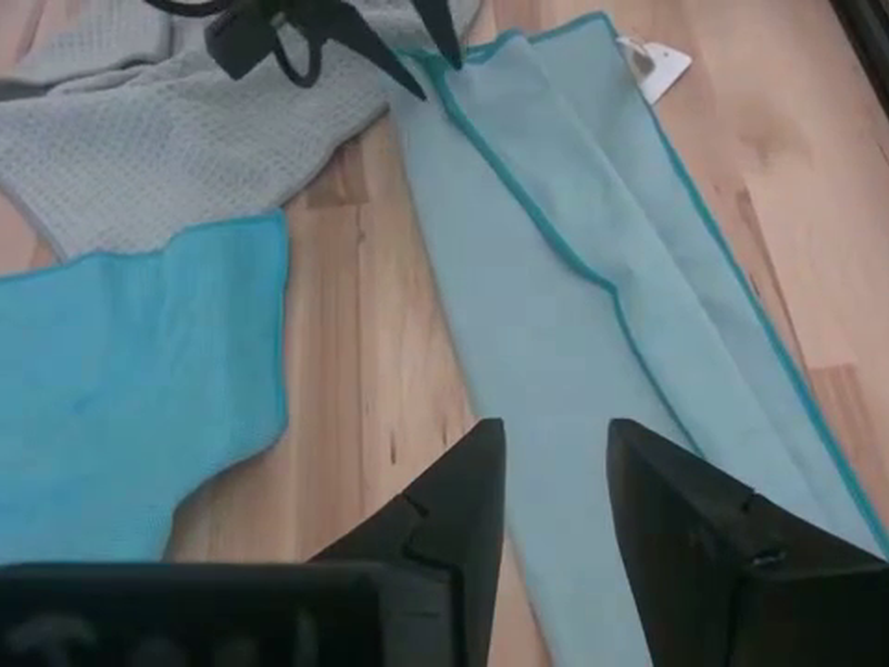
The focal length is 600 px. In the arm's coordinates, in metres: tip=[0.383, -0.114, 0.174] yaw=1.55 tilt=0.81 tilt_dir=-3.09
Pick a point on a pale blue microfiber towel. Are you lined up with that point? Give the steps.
Pale blue microfiber towel: pixel (610, 323)
Spot straight below the gripper: (549, 551)
Gap right in the image ≈ 0.035 m
Gap up in the image ≈ 0.115 m
Image right, in the arm's axes = (cos(yaw), sin(yaw)) = (cos(1.55), sin(1.55)) = (0.021, 1.000)
Image up, in the arm's axes = (-sin(yaw), cos(yaw)) = (-1.000, 0.021)
Move = gap right × image right + gap up × image up = 0.035 × (0.021, 1.000) + 0.115 × (-1.000, 0.021) = (-0.114, 0.037) m
New position = tip + move = (0.383, -0.114) + (-0.114, 0.037) = (0.269, -0.077) m
Distance to move = √((-0.114)² + 0.037²) = 0.120 m
Lined up (within 0.02 m)? 0.120 ≥ 0.02, so no
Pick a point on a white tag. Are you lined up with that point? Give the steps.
White tag: pixel (658, 63)
Spot straight below the gripper: (549, 551)
Gap right in the image ≈ 0.079 m
Gap up in the image ≈ 0.298 m
Image right, in the arm's axes = (cos(yaw), sin(yaw)) = (cos(1.55), sin(1.55)) = (0.021, 1.000)
Image up, in the arm's axes = (-sin(yaw), cos(yaw)) = (-1.000, 0.021)
Move = gap right × image right + gap up × image up = 0.079 × (0.021, 1.000) + 0.298 × (-1.000, 0.021) = (-0.296, 0.085) m
New position = tip + move = (0.383, -0.114) + (-0.296, 0.085) = (0.087, -0.029) m
Distance to move = √((-0.296)² + 0.085²) = 0.308 m
Lined up (within 0.02 m)? 0.308 ≥ 0.02, so no
